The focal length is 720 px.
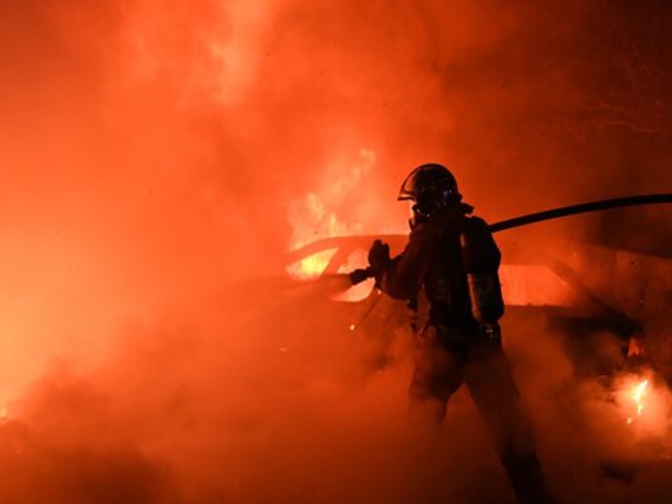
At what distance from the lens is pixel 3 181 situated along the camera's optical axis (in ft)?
25.3

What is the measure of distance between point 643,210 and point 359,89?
7.08m

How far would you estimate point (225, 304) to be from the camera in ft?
21.1

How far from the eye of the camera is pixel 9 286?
7556mm

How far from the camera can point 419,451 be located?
171 inches

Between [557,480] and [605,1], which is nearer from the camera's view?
[557,480]

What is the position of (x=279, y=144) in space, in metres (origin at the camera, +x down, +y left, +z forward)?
(-1.47, 0.77, 9.94)

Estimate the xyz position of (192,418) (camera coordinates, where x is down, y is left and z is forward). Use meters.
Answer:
(1.24, 1.07, 5.38)

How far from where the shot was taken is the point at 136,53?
26.9 ft

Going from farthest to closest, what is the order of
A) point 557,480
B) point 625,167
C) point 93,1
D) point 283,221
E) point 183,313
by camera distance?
point 625,167, point 283,221, point 93,1, point 183,313, point 557,480

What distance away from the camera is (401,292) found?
4175 millimetres

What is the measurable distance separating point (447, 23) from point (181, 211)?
5671 mm

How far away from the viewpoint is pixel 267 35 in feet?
30.7

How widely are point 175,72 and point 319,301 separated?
13.0 ft

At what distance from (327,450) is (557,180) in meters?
12.5

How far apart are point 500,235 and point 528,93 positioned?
5314mm

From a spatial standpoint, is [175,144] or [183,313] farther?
[175,144]

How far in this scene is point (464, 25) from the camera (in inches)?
470

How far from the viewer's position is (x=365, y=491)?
14.1 ft

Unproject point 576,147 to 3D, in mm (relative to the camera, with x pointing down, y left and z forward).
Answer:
(-2333, -5352, 15763)

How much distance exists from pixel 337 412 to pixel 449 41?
27.0 feet

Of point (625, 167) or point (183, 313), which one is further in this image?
point (625, 167)

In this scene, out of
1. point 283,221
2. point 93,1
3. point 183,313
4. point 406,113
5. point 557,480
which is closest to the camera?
point 557,480
